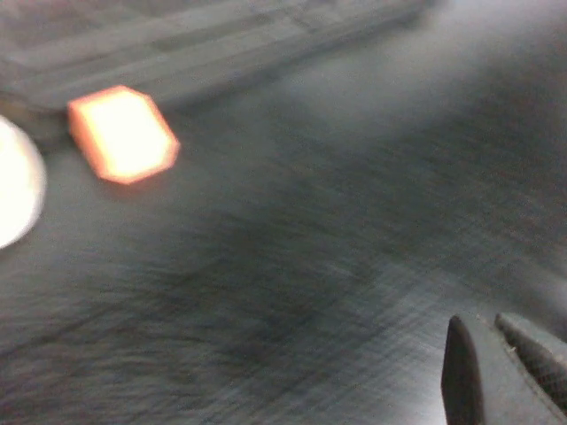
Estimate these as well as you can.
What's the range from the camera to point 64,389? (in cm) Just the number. 30.6
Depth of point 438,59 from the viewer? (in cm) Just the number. 51.5
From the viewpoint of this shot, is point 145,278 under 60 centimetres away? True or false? True.
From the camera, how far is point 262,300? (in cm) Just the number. 36.6
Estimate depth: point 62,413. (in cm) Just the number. 30.2
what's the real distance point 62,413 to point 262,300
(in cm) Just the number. 13.7
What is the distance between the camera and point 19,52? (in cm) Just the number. 34.2
